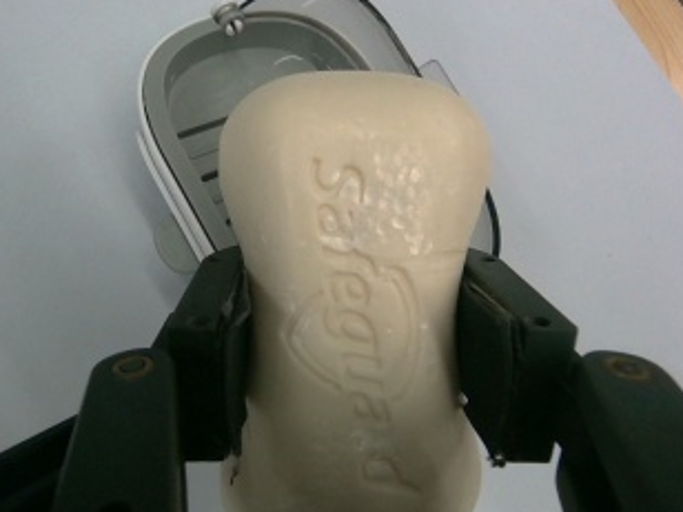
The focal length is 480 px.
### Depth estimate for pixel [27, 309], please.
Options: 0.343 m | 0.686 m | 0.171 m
0.171 m

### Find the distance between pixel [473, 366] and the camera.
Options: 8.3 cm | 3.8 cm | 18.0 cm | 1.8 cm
8.3 cm

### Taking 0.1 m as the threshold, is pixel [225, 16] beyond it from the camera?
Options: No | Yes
Yes

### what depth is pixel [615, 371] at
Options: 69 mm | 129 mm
69 mm

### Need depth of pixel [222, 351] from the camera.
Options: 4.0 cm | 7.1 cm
7.1 cm

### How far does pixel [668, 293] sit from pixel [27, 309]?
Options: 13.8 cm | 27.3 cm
27.3 cm

